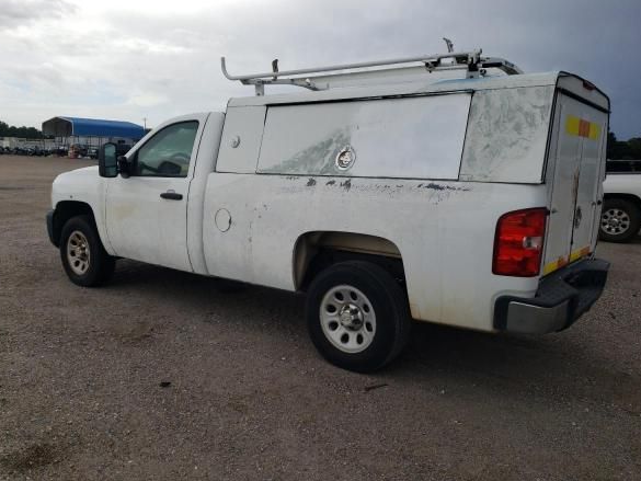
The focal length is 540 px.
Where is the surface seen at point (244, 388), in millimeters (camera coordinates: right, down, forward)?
(-527, 1030, 3759)

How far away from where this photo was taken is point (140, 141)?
5.39m

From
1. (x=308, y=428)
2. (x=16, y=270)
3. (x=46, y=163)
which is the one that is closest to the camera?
(x=308, y=428)

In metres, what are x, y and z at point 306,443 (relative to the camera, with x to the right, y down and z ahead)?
(-0.08, 1.17, 3.13)

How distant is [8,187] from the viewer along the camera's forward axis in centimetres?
1845

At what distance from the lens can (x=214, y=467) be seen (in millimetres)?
2865

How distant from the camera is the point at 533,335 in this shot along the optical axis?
16.7 ft

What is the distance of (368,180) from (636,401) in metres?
2.43

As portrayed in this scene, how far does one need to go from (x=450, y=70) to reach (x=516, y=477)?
2.71 m

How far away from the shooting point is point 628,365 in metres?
4.43

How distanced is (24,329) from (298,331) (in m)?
2.38

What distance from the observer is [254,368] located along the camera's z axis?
4.09 meters

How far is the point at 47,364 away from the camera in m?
3.99

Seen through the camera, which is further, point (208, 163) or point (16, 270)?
point (16, 270)

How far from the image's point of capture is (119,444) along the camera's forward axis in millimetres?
3035

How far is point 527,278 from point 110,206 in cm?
411

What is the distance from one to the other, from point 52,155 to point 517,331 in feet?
239

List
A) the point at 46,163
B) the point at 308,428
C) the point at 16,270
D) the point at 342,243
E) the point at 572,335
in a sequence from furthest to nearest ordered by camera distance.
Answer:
the point at 46,163, the point at 16,270, the point at 572,335, the point at 342,243, the point at 308,428

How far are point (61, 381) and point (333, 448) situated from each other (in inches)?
78.2

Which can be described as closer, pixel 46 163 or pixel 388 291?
pixel 388 291

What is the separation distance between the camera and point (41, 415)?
328 cm

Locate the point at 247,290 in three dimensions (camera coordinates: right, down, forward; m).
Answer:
(-0.84, 0.57, 6.15)

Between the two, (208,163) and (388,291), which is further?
(208,163)
